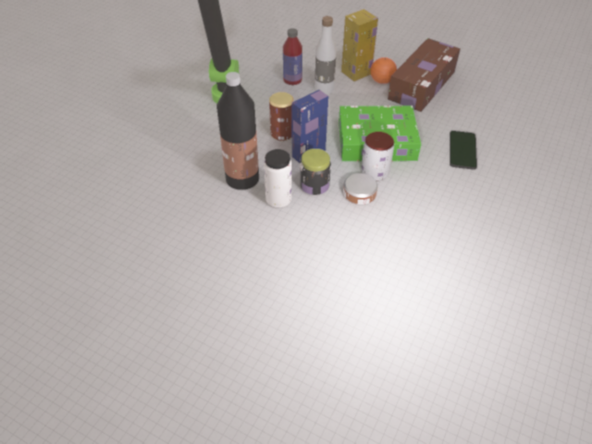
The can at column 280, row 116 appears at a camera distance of 1.51 meters.
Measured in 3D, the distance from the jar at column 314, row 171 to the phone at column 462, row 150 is 0.44 meters.
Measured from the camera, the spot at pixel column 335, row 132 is 1.60 meters away.
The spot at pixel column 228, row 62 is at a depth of 1.58 meters.
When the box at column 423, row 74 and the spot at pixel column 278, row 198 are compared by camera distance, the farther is the box at column 423, row 74.
